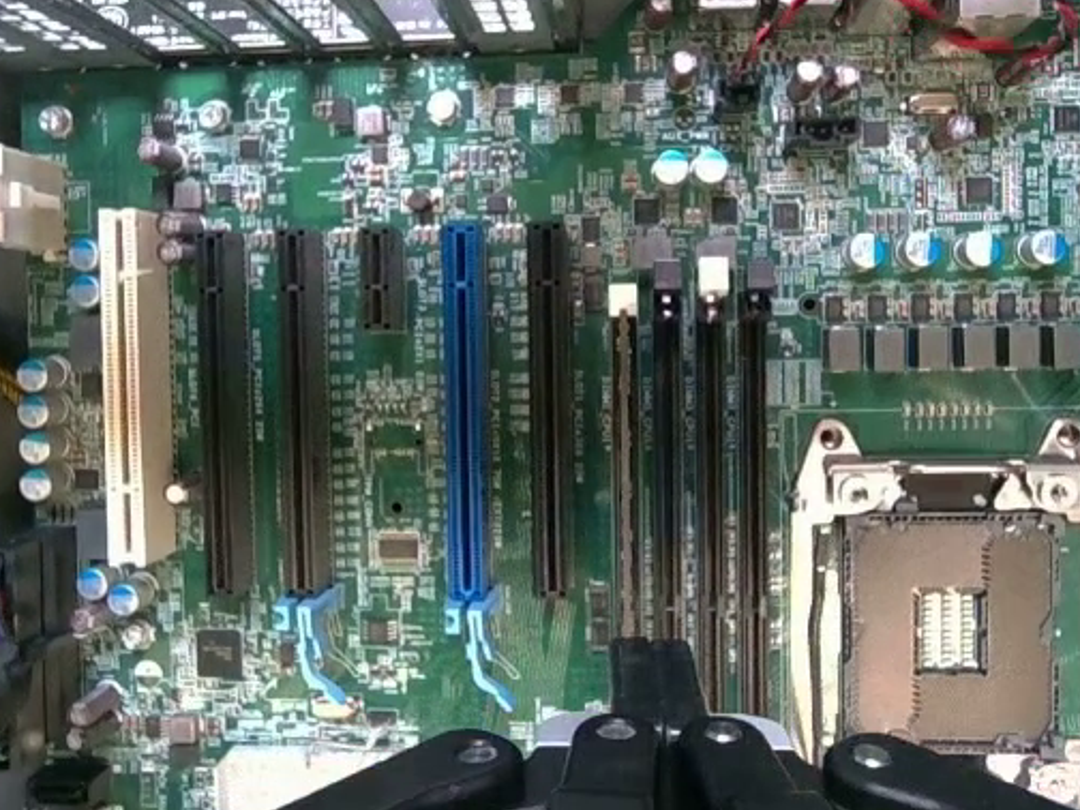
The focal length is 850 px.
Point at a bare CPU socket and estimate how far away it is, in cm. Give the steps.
Location: (950, 616)
Edges: (848, 630), (1051, 632)
Span in the image = sqrt((1051 - 848)**2 + (632 - 630)**2) = 203 px
Actual span ~ 4.8 cm
Depth = focal length * actual span / span in the image = 850 * 4.8 / 203 = 20.1 cm
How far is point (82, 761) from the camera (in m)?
0.216
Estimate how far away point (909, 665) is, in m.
0.204
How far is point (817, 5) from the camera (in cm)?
18.9
